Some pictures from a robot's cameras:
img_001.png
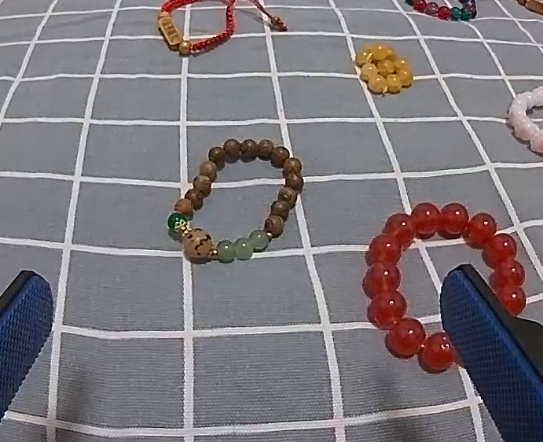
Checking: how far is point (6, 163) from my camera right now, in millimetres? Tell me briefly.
Point (6, 163) is at a depth of 209 mm.
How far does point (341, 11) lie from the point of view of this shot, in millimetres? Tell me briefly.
Looking through the camera, point (341, 11) is about 306 mm away.
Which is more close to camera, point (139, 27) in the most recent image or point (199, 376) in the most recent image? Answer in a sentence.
Of the two, point (139, 27) in the most recent image and point (199, 376) in the most recent image, the one nearest the camera is point (199, 376) in the most recent image.
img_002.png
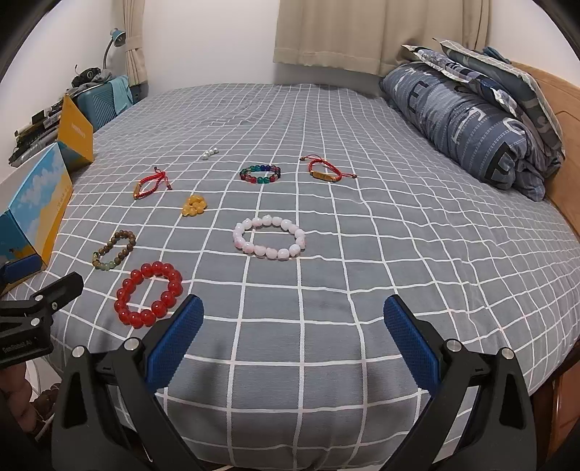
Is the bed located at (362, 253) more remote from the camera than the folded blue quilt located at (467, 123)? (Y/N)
N.
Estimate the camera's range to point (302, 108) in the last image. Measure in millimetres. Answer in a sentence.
The scene depth at point (302, 108) in the last image is 798 mm.
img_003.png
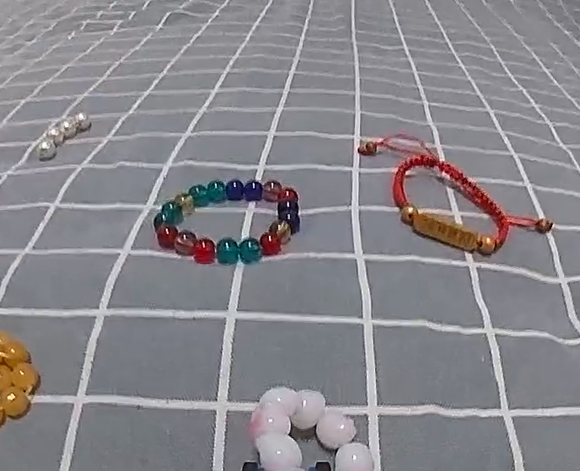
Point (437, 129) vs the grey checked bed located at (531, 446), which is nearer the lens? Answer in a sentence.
Comparing point (437, 129) and the grey checked bed located at (531, 446), the smaller distance from the camera belongs to the grey checked bed located at (531, 446).
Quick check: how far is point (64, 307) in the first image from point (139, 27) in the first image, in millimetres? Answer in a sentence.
Going straight from point (64, 307) in the first image to point (139, 27) in the first image covers 191 mm.
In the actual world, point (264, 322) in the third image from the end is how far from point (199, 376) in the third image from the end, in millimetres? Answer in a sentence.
Going straight from point (264, 322) in the third image from the end to point (199, 376) in the third image from the end covers 32 mm.
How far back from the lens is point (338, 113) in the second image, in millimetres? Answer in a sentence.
Looking through the camera, point (338, 113) in the second image is about 797 mm away.
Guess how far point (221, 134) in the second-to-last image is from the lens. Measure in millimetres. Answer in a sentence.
In camera coordinates, point (221, 134) in the second-to-last image has a depth of 529 mm.
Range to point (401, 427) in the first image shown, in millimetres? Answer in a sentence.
Point (401, 427) in the first image shown appears at a camera distance of 154 mm.
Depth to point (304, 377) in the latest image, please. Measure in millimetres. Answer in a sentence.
In camera coordinates, point (304, 377) in the latest image has a depth of 172 mm.
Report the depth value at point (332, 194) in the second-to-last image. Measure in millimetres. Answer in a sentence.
Looking through the camera, point (332, 194) in the second-to-last image is about 316 mm away.
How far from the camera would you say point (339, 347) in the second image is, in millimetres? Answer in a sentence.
Relative to the camera, point (339, 347) in the second image sits at a depth of 156 mm.
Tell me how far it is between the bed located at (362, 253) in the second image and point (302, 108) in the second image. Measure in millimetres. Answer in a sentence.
distance from the bed located at (362, 253) in the second image to point (302, 108) in the second image is roughly 777 mm
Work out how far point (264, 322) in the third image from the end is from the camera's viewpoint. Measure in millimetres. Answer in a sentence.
The estimated depth of point (264, 322) in the third image from the end from the camera is 177 mm.
